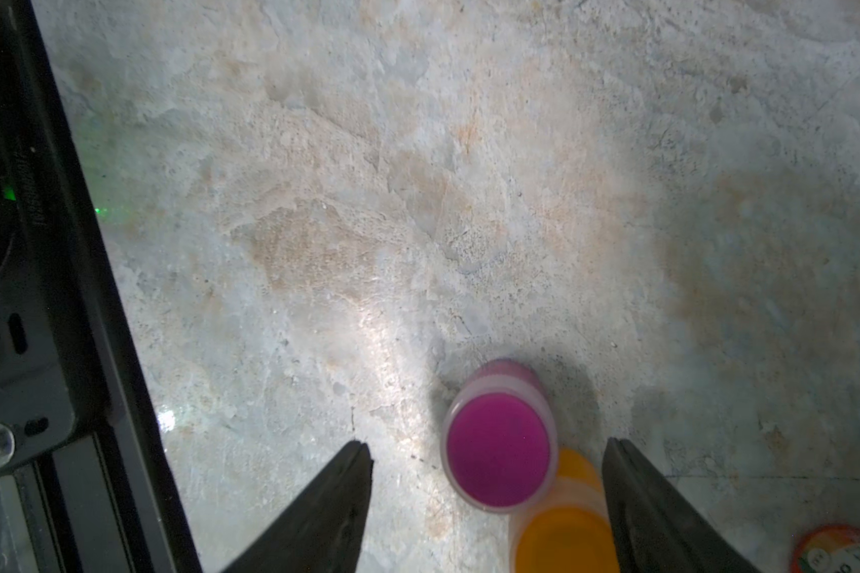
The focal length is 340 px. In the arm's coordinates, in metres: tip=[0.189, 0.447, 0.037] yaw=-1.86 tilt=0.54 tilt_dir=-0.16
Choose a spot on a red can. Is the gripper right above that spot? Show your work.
Red can: at (849, 548)
Where the gripper would land: (483, 457)
Error right in the image ~ 0.112 m
Error up in the image ~ -0.030 m
Image right, in the arm's axes = (cos(yaw), sin(yaw)) = (cos(-1.86), sin(-1.86)) = (-0.285, -0.958)
Image up, in the arm's axes = (-sin(yaw), cos(yaw)) = (0.958, -0.285)
Move = error right * image right + error up * image up = 0.112 * (-0.285, -0.958) + (-0.030) * (0.958, -0.285) = (-0.061, -0.099) m
New position = tip + move = (0.189, 0.447) + (-0.061, -0.099) = (0.128, 0.348) m
Distance to move = sqrt((-0.061)**2 + (-0.099)**2) = 0.116 m
Lined up (within 0.02 m)? 0.116 >= 0.02, so no
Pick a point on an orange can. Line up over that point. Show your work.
Orange can: at (563, 523)
Where the gripper would land: (483, 457)
Error right in the image ~ 0.022 m
Error up in the image ~ -0.017 m
Image right, in the arm's axes = (cos(yaw), sin(yaw)) = (cos(-1.86), sin(-1.86)) = (-0.285, -0.958)
Image up, in the arm's axes = (-sin(yaw), cos(yaw)) = (0.958, -0.285)
Move = error right * image right + error up * image up = 0.022 * (-0.285, -0.958) + (-0.017) * (0.958, -0.285) = (-0.023, -0.016) m
New position = tip + move = (0.189, 0.447) + (-0.023, -0.016) = (0.166, 0.431) m
Distance to move = sqrt((-0.023)**2 + (-0.016)**2) = 0.028 m
Lined up before moving (within 0.02 m)? 0.028 >= 0.02, so no
